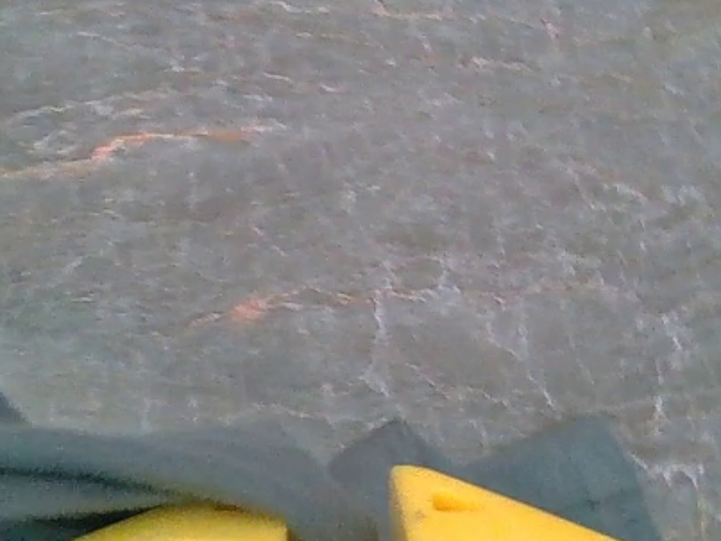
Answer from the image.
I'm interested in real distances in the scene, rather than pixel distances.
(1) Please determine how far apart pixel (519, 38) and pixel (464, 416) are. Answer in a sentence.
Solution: Pixel (464, 416) lies at a distance from pixel (519, 38) of about 24.4 cm.
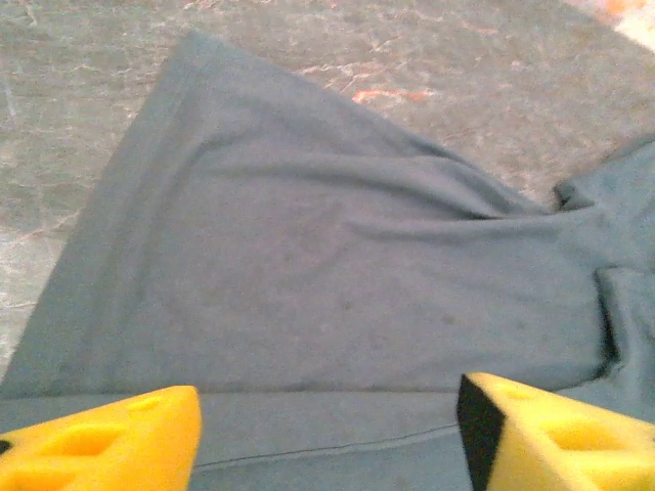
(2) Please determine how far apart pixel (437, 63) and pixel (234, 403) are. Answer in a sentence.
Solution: Pixel (234, 403) lies at a distance from pixel (437, 63) of about 34.1 cm.
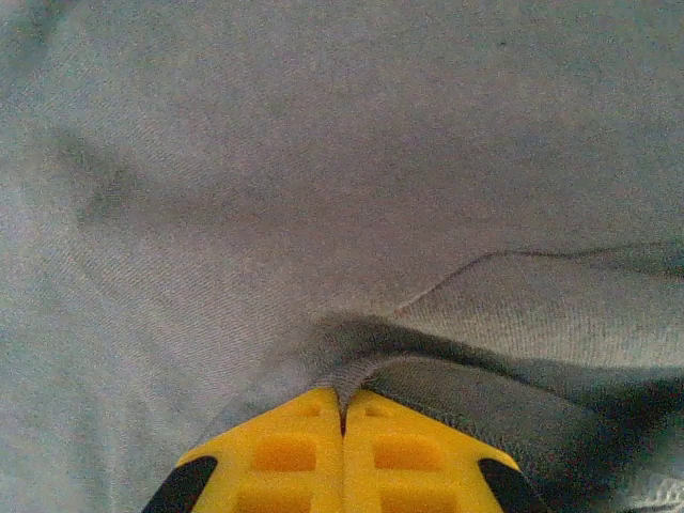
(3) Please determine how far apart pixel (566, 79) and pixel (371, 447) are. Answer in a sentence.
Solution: Pixel (371, 447) lies at a distance from pixel (566, 79) of about 8.0 cm.
